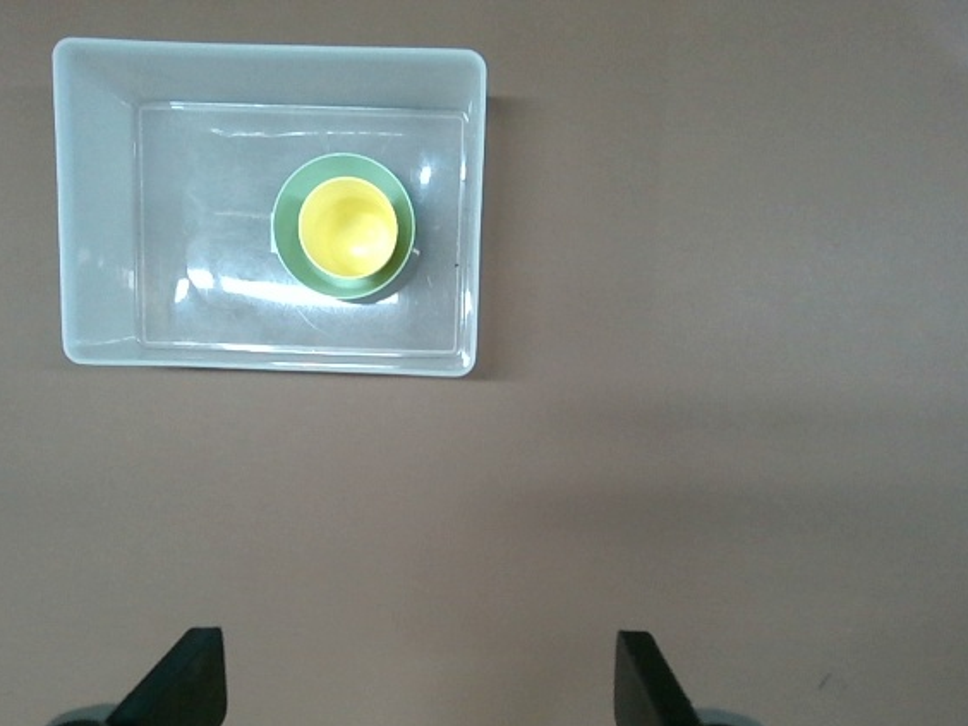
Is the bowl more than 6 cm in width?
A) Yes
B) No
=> A)
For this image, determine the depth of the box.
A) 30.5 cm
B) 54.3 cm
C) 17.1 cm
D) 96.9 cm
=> B)
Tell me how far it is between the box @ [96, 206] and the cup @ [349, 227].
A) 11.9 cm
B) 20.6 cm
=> B)
